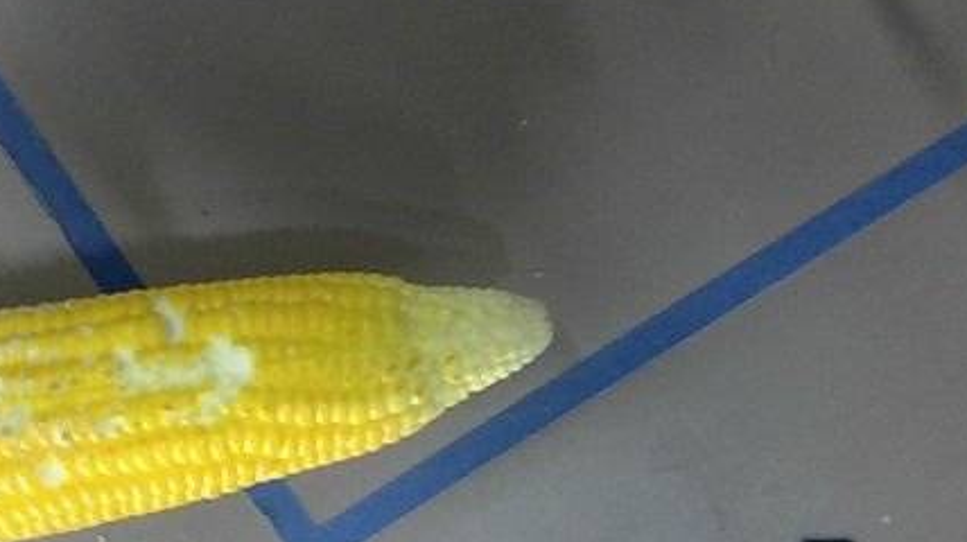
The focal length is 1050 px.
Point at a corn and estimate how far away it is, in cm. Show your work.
Position in the image: (114, 403)
Opposite edges: (112, 297), (157, 512)
Size in pixels = √((157 - 112)² + (512 - 297)²) = 220 px
True size ≈ 4.8 cm
Distance = focal length × true size / size in pixels = 1050 × 4.8 / 220 = 22.9 cm
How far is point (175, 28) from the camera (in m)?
0.254
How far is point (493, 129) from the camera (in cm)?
26.2
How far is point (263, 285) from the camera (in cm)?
23.8
